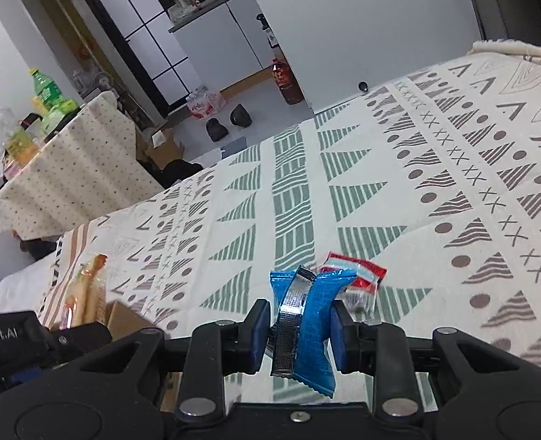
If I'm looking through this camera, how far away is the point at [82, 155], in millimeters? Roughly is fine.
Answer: 881 millimetres
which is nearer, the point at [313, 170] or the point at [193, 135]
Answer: The point at [313, 170]
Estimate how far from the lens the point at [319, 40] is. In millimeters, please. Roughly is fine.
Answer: 1365 millimetres
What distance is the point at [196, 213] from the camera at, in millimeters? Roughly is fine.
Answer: 586 millimetres
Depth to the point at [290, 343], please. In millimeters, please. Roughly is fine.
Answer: 120 millimetres
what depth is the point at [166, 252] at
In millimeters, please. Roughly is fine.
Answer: 557 millimetres
